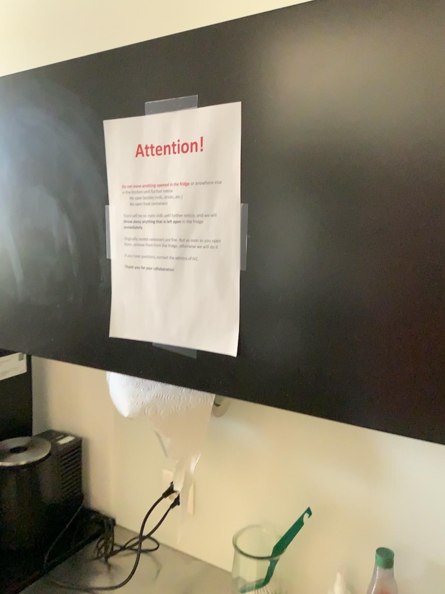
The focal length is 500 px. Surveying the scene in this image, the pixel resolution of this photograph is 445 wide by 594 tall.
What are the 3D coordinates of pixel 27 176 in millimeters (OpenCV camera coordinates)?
(-303, -178, 776)

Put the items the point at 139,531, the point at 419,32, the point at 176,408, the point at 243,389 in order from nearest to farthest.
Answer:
the point at 419,32
the point at 243,389
the point at 176,408
the point at 139,531

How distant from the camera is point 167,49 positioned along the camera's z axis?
603 millimetres

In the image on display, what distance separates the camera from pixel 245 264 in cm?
58

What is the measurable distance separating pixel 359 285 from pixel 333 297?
31mm

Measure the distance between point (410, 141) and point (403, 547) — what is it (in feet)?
2.43

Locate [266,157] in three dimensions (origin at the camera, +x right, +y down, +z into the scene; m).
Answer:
(0.05, -0.15, 0.55)

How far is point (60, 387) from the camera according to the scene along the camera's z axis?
52.6 inches

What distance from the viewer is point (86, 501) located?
1.29 m

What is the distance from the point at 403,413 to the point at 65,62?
2.21ft

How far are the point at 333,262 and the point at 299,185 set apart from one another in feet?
0.30

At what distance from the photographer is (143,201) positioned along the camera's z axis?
657mm

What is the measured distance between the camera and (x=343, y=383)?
54 centimetres

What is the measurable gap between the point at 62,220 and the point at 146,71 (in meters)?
0.25

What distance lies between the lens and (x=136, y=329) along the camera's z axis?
27.1 inches

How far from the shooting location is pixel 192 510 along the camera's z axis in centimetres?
111

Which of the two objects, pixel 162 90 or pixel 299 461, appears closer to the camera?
pixel 162 90

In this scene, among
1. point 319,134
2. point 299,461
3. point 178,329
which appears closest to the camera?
point 319,134

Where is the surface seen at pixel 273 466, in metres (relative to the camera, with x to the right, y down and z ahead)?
(0.11, 0.36, 1.01)

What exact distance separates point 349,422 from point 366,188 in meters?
0.26

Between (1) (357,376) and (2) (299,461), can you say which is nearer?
(1) (357,376)

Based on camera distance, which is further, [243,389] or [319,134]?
[243,389]

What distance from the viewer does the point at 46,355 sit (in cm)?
81
